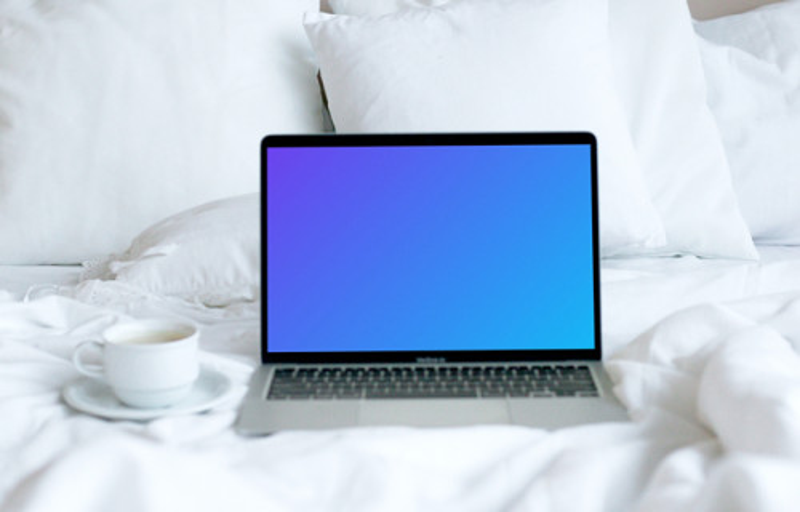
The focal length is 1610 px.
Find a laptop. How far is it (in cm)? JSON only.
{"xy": [429, 284], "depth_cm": 146.0}
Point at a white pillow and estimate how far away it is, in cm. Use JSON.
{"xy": [196, 255], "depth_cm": 171.9}
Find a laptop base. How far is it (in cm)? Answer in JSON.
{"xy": [421, 410], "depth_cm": 131.7}
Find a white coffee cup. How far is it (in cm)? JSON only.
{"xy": [146, 360], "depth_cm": 127.7}
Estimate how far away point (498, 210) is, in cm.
147.2
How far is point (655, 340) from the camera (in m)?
1.349
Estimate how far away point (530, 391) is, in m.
1.360
